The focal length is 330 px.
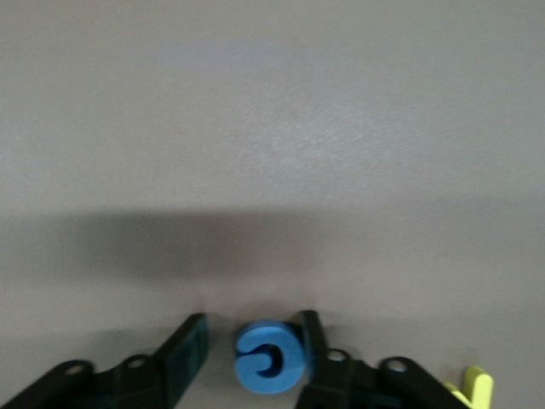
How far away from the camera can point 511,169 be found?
14.5 centimetres

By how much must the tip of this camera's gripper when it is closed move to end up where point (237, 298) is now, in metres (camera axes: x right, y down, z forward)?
(-0.005, -0.020, -0.022)

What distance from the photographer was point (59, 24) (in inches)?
5.17

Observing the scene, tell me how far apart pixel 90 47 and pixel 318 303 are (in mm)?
143

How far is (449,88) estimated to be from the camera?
0.464ft

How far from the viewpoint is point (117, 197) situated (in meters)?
0.137

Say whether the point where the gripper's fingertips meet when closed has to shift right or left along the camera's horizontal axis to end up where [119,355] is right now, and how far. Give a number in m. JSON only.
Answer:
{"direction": "left", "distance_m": 0.056}

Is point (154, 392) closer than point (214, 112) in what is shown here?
Yes

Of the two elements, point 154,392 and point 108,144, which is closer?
point 154,392

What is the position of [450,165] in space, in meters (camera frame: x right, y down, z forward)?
(0.077, -0.018, 0.143)

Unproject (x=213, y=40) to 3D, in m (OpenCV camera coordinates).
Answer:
(-0.025, -0.068, 0.135)

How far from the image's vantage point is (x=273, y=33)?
13.6 cm

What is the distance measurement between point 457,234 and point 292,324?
0.083 m

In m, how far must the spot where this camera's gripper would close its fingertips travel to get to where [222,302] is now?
0.031

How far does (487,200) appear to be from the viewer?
0.476ft

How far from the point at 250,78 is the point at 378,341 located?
0.127 metres

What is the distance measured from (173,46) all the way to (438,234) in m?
0.138

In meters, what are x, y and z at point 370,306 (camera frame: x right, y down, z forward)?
(0.042, 0.044, 0.145)

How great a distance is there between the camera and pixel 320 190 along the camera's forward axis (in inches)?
5.55

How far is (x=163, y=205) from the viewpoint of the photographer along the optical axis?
138 millimetres

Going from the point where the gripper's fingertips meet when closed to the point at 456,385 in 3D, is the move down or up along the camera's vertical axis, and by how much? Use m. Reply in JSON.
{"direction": "down", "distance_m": 0.023}

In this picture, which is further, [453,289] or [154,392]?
[453,289]

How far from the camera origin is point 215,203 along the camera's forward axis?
139 mm

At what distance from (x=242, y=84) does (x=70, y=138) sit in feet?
0.243

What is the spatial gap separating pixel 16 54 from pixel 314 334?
6.46 inches
